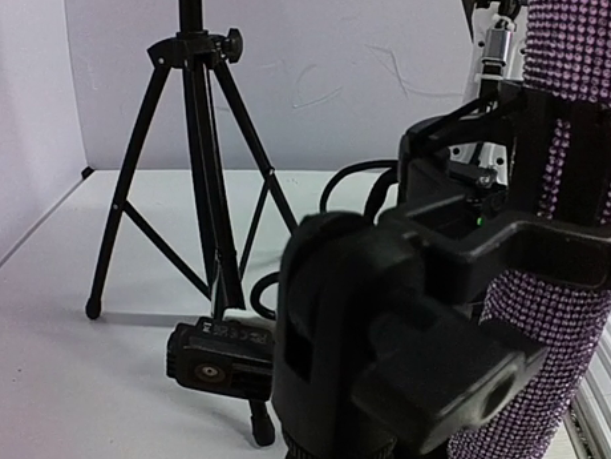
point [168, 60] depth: 33.0 cm.
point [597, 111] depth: 8.8 cm.
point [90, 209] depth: 71.1 cm.
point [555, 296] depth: 11.0 cm.
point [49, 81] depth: 71.6 cm.
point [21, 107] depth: 64.1 cm.
